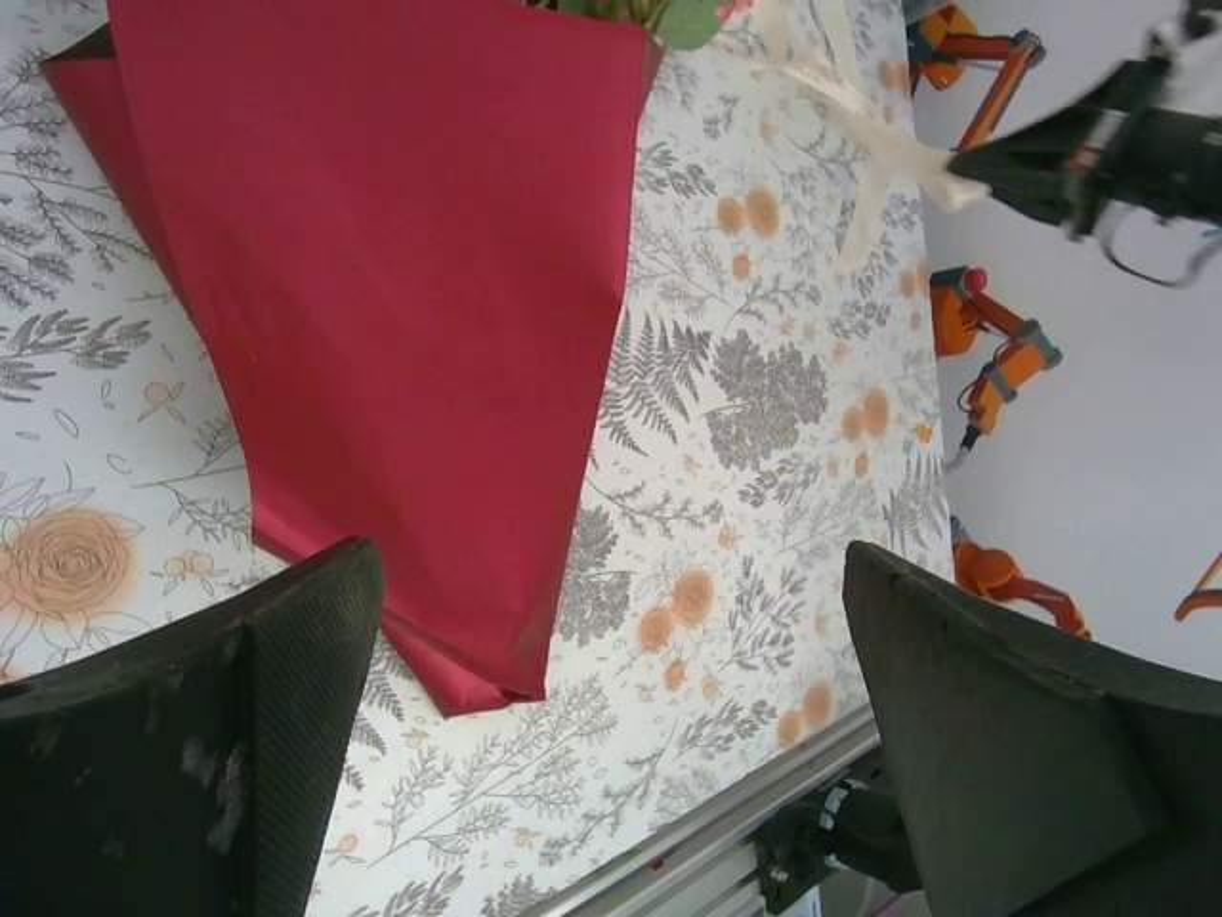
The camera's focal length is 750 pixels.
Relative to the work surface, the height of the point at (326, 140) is 5.3 centimetres.
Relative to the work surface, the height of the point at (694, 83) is 0.0 centimetres.
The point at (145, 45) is 6.4 centimetres above the work surface.
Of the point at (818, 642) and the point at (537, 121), the point at (537, 121) is higher.
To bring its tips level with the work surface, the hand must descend 25.9 centimetres.
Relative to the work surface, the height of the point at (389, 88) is 5.3 centimetres.
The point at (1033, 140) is 17.4 centimetres above the work surface.
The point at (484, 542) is 4.1 centimetres above the work surface.
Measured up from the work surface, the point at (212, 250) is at 5.5 centimetres.
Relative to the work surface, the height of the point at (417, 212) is 4.4 centimetres.
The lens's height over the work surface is 37.4 centimetres.
